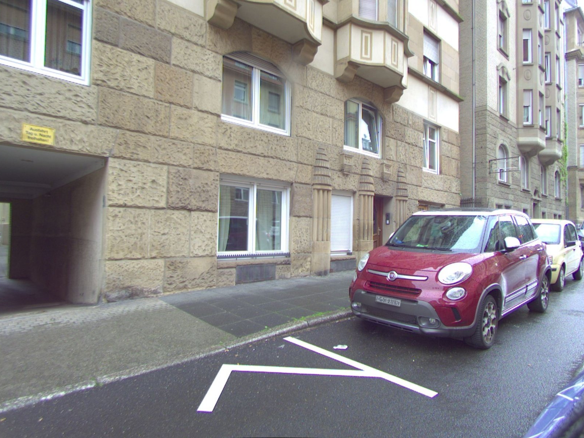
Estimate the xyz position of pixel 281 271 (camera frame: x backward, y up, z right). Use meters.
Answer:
(-8.25, -1.14, -0.25)

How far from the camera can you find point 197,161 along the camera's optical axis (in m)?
6.79

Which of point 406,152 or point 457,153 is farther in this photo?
point 457,153

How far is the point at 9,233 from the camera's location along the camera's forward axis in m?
12.2

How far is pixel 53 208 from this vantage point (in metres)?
9.29

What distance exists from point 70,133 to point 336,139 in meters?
6.19

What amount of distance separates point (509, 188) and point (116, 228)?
18.9 meters

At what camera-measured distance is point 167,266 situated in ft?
21.0

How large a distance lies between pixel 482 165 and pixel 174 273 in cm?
1558

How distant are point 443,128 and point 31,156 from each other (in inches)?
511

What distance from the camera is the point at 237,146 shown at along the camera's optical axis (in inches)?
292

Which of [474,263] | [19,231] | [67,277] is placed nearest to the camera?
[474,263]

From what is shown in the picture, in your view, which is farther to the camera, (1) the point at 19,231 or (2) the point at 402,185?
(1) the point at 19,231

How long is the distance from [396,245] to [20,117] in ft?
18.1

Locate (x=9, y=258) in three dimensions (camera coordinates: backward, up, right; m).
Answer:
(-12.13, -1.33, -9.75)

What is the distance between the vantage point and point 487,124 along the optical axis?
17.0m

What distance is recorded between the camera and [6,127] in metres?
4.82

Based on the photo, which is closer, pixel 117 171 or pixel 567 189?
pixel 117 171

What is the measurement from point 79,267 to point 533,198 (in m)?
23.1

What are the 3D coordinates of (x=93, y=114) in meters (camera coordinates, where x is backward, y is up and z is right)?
(-5.58, 1.59, -3.13)

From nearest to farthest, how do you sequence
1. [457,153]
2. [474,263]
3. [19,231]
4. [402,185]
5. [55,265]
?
[474,263] → [55,265] → [402,185] → [19,231] → [457,153]

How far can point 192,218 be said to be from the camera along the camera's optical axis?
6748mm

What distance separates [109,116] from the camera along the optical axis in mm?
5746
